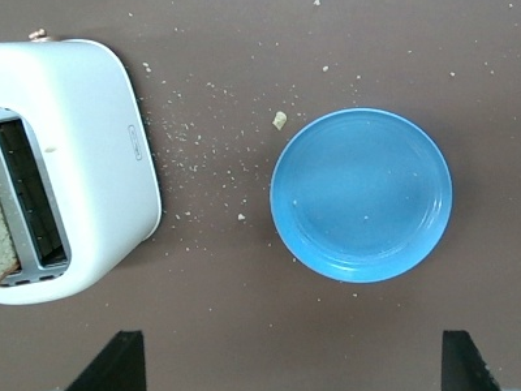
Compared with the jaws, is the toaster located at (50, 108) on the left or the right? Left.
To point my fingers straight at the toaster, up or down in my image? Up.
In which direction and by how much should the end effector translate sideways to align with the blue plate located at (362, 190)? Right 1.9 inches.
